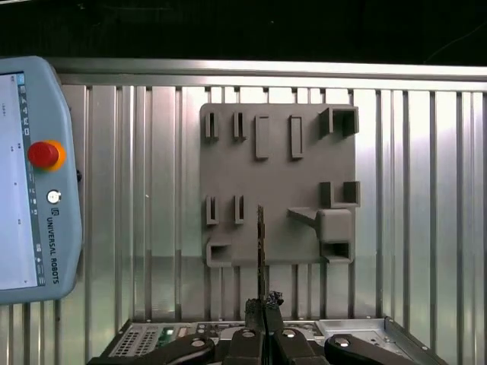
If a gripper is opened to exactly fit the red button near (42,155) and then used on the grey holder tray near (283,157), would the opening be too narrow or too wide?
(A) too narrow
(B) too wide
(A) too narrow
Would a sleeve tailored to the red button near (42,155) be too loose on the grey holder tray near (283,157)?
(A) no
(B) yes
(A) no
